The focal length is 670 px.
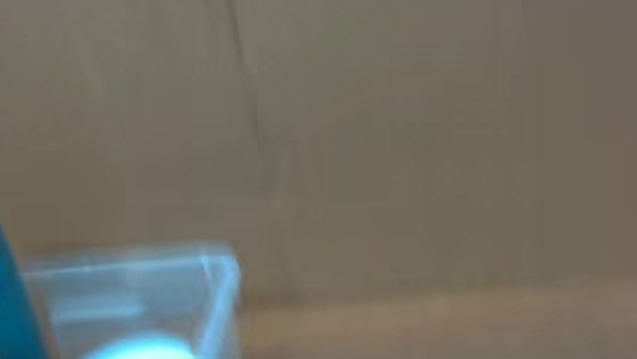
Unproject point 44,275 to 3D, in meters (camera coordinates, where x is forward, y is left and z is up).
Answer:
(0.561, 0.240, -0.083)

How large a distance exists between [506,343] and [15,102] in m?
0.493

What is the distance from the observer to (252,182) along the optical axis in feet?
2.095

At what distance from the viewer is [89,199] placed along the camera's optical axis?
2.135ft

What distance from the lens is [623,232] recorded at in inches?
25.52

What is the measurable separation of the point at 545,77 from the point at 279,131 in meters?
0.227

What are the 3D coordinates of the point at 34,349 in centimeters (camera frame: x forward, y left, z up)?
(53.4, 24.1, -14.3)

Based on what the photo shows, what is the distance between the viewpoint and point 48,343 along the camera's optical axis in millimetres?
589

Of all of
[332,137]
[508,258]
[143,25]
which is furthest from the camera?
[508,258]

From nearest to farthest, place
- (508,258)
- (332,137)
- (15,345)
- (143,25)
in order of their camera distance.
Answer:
1. (15,345)
2. (143,25)
3. (332,137)
4. (508,258)

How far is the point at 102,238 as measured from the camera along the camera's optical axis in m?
0.673

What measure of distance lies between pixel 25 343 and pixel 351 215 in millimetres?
317

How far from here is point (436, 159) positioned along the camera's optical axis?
2.037 ft

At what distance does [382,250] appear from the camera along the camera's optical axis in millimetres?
669

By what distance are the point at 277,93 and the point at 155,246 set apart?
210 millimetres

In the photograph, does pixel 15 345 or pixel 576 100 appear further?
pixel 576 100

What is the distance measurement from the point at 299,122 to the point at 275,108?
2.6 centimetres

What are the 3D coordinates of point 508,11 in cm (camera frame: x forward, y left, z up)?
(55.8, -14.7, 13.1)

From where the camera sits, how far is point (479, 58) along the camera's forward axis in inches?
22.74

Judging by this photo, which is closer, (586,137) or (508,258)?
(586,137)

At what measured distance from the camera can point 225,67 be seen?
58.5 centimetres

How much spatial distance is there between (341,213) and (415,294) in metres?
0.113
